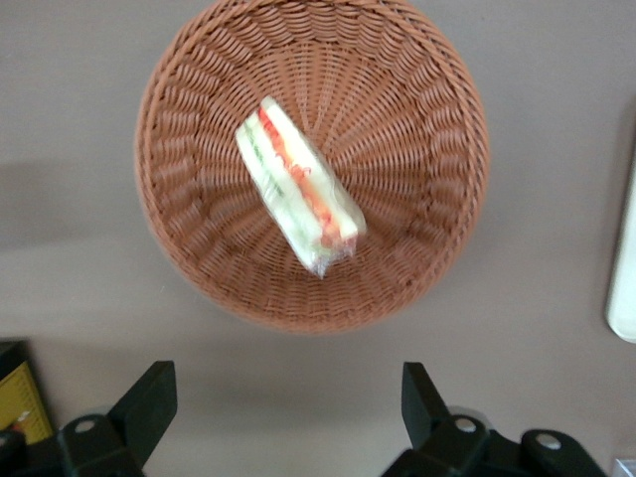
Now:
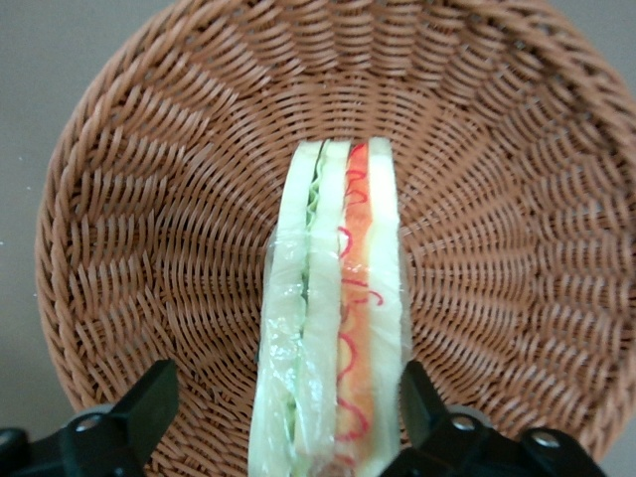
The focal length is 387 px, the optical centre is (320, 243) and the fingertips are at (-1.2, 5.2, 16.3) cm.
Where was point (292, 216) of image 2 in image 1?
[254, 164]
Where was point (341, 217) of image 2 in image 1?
[273, 149]
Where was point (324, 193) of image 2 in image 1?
[260, 145]
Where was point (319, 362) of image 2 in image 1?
[300, 209]
